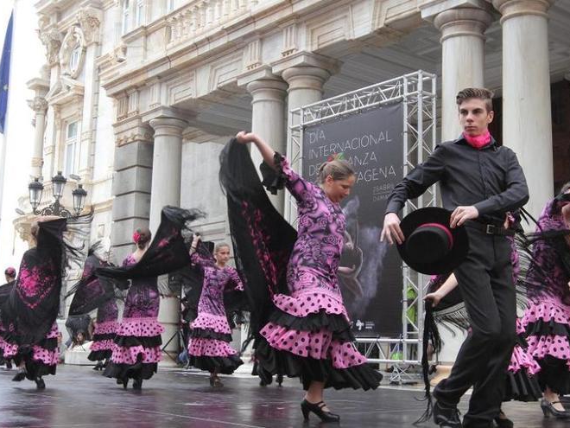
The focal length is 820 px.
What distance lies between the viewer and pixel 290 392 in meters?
9.57

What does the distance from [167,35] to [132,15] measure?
4.85m

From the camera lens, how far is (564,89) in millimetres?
17333

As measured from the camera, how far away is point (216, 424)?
5.41 m

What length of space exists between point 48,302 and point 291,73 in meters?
7.41

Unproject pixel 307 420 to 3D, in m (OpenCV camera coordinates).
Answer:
(0.17, 1.49, 5.90)

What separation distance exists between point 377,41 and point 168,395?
8220 millimetres

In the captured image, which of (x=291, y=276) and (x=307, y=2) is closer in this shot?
(x=291, y=276)

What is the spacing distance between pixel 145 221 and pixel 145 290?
10214mm

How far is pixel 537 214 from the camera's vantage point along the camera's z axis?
441 inches

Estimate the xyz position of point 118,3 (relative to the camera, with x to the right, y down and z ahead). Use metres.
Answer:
(-6.19, -7.82, 30.55)

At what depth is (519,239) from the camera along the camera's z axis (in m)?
6.30

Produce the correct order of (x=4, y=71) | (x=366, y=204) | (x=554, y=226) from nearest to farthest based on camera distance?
1. (x=554, y=226)
2. (x=366, y=204)
3. (x=4, y=71)

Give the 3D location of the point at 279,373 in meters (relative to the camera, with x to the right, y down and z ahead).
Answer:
(-0.04, 1.20, 6.15)

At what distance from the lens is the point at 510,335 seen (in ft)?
15.3

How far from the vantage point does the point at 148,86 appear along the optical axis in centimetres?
1989

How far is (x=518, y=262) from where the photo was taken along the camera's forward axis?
6.19m

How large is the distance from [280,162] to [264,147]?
0.98 ft

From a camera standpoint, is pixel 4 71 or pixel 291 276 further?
pixel 4 71

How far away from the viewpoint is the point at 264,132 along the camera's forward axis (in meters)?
16.4

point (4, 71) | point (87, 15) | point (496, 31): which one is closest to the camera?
point (496, 31)

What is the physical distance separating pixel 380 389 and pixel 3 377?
559cm

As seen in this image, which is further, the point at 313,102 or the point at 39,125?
the point at 39,125
